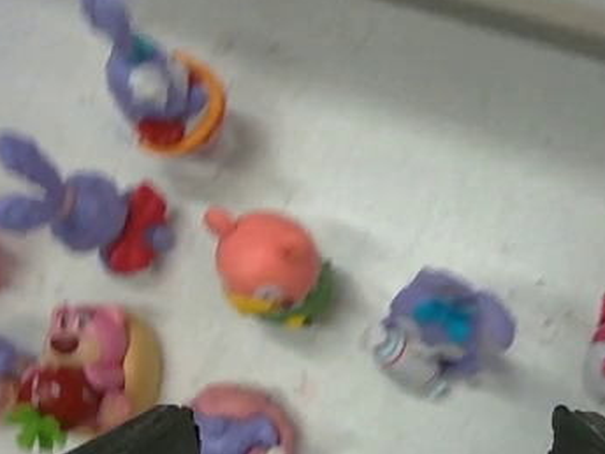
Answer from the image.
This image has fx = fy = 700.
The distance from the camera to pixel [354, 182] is 0.324 metres.
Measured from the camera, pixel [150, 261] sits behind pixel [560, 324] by 0.053 metres.
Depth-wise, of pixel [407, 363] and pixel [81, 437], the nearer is pixel [407, 363].
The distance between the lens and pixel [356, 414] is 0.293 metres.
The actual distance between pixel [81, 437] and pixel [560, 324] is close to 0.211 metres.
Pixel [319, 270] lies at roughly 0.282 metres from the camera.
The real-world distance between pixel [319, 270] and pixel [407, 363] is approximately 0.052 metres.
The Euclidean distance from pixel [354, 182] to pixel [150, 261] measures 0.102 metres.
